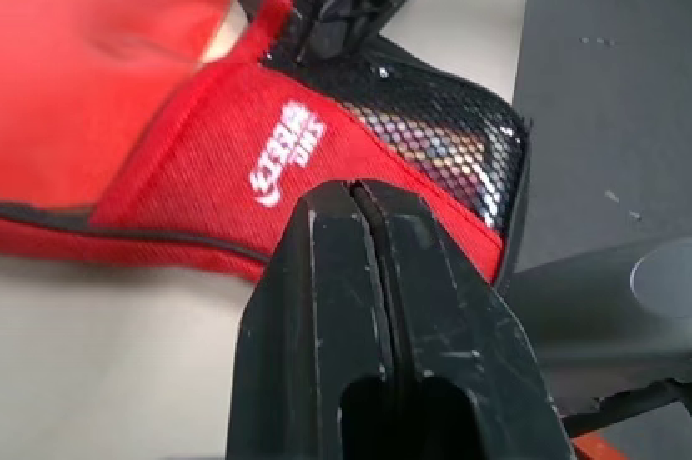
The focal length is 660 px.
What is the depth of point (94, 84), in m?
0.208
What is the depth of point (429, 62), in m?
0.268
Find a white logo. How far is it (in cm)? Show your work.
Location: (294, 139)
Endpoints: (266, 145), (304, 166)
Size in the image = √((304 - 266)² + (166 - 145)²) = 43 px
Physical size ≈ 1.3 cm
Distance = focal length × physical size / size in the image = 660 × 1.3 / 43 = 20.0 cm
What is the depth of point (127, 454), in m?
0.163
